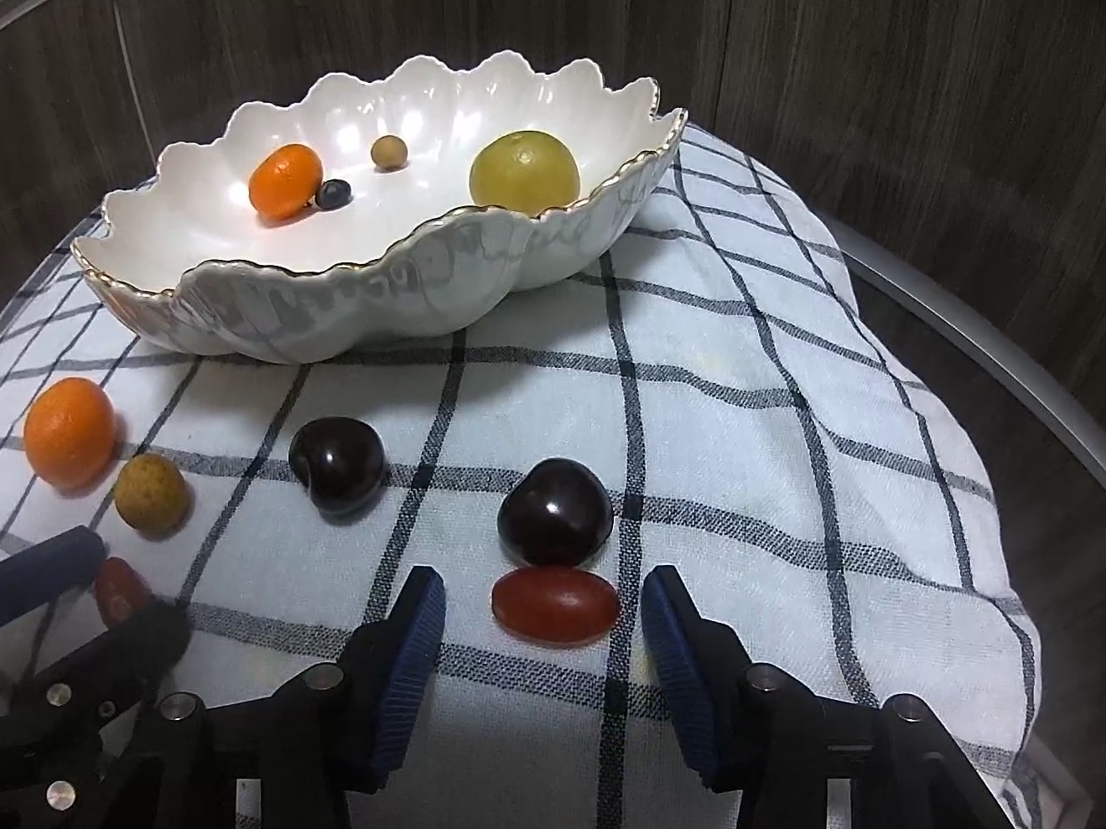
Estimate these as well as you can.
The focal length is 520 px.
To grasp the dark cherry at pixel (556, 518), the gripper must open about 1.0 inches.
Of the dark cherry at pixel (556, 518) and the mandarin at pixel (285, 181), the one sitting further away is the mandarin.
